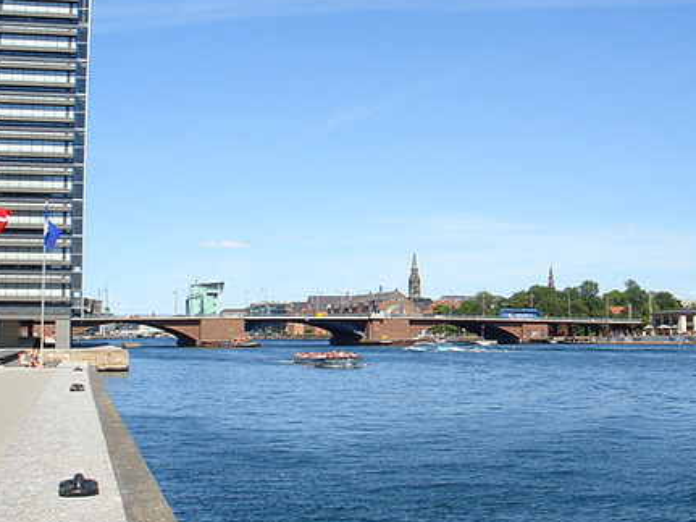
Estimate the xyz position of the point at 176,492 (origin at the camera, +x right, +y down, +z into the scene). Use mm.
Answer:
(-4748, 6415, 27248)

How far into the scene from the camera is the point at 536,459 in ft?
111

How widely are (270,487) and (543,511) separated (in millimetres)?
7902

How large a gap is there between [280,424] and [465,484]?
1861 centimetres

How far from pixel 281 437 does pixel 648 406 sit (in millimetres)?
25521

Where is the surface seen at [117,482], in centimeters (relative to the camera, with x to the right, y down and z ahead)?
(-471, 452, 2007)

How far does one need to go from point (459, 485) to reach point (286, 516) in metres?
6.32

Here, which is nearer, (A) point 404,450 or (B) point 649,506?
(B) point 649,506

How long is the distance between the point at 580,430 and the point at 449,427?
5.81 meters

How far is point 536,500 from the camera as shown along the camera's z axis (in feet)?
86.2

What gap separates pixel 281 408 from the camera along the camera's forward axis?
5527cm

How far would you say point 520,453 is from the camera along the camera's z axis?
35.4 m

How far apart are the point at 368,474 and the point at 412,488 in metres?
2.86

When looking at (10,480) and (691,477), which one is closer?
(10,480)

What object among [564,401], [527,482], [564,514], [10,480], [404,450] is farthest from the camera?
[564,401]

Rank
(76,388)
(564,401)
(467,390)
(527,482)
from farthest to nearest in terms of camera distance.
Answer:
1. (467,390)
2. (564,401)
3. (76,388)
4. (527,482)

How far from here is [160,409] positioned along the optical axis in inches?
2128

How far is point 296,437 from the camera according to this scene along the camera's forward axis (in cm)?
4046

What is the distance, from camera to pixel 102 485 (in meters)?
19.9

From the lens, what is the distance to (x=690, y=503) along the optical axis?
86.6 feet

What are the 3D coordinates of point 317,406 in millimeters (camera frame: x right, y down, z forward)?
(-1760, 8378, 56250)

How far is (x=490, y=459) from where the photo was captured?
3343 centimetres

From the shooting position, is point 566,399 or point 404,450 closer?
point 404,450
